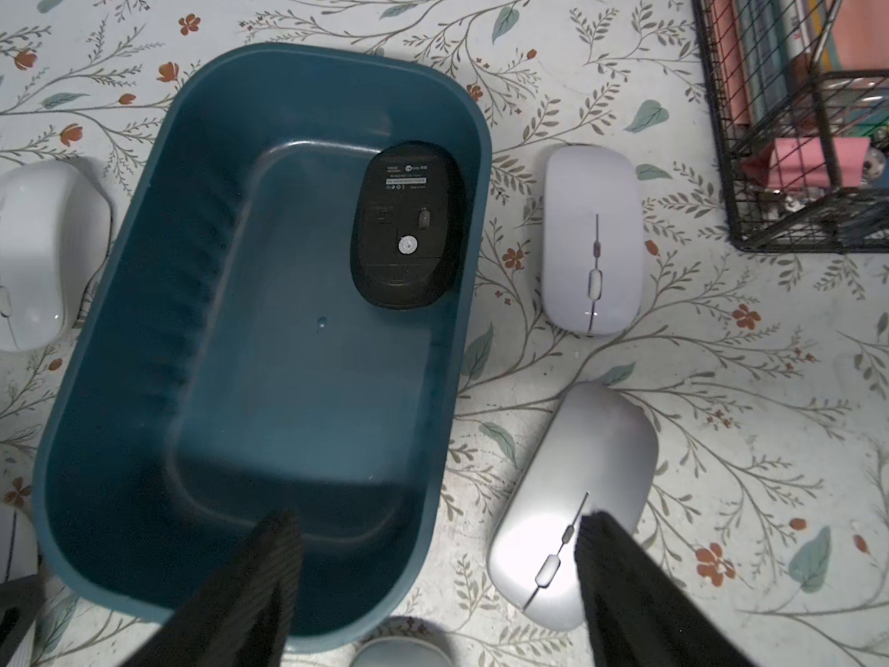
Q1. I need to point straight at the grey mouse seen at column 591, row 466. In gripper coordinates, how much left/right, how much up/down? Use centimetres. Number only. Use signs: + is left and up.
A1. -7.0, -7.3

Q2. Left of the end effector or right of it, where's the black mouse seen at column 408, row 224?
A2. left

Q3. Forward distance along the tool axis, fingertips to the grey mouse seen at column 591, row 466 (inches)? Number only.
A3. 3.4

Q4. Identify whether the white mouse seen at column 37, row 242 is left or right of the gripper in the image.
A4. left

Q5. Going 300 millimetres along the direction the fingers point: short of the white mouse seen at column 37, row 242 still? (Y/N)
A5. N

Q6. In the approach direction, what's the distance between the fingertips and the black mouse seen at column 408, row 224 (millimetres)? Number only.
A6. 155

